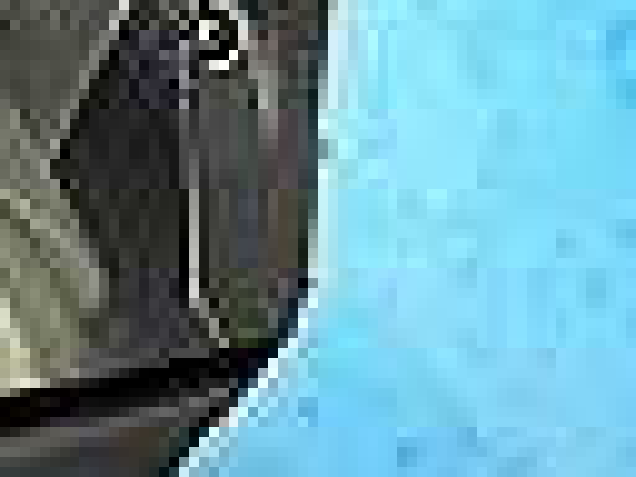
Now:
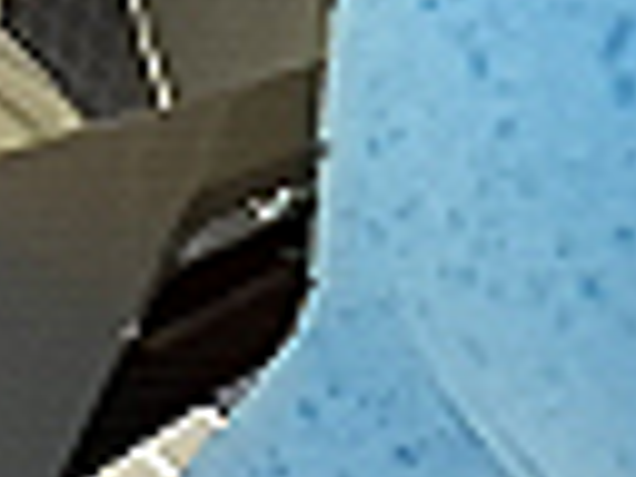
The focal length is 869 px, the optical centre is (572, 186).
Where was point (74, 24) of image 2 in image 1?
[120, 181]
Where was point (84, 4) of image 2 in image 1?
[136, 166]
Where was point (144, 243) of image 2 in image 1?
out of view
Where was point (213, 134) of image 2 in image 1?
hidden
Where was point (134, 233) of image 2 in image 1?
out of view
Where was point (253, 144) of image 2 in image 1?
hidden
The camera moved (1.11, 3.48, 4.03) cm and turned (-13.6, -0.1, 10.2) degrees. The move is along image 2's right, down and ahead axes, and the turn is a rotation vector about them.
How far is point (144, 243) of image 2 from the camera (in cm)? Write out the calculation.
Match in image 1: out of view, so can't triangulate
Depth by eye ≈ 18.7 cm
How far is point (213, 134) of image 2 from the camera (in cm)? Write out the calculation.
Match in image 1: hidden, so can't triangulate
Depth by eye ≈ 21.2 cm
